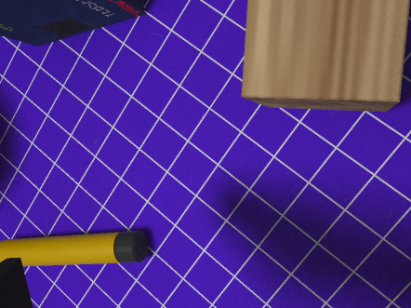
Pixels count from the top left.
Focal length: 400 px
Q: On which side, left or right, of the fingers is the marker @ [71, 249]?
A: Going by the photo, left.
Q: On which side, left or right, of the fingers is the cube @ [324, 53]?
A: Going by the photo, right.
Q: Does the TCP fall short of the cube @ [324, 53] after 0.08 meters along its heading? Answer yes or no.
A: No
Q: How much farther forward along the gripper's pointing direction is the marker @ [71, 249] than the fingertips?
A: About 3.2 inches, forward only.
